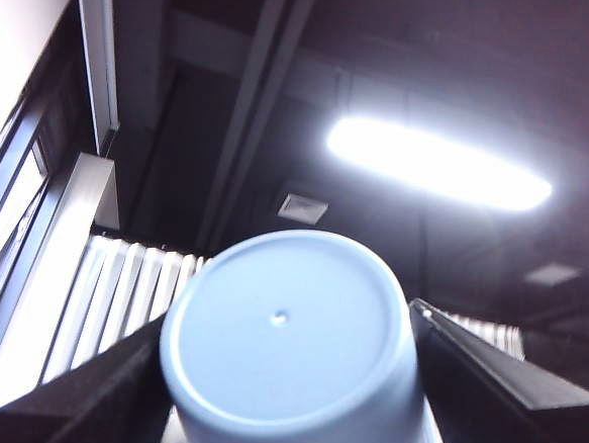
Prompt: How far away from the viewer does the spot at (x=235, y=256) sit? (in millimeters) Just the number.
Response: 117

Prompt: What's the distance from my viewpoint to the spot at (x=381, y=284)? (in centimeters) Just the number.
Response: 10.4

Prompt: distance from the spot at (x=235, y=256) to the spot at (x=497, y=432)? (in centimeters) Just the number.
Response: 6.9

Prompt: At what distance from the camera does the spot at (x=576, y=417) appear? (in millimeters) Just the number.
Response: 64

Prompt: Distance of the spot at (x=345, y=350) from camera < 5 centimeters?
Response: nope

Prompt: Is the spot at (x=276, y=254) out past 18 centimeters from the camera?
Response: nope

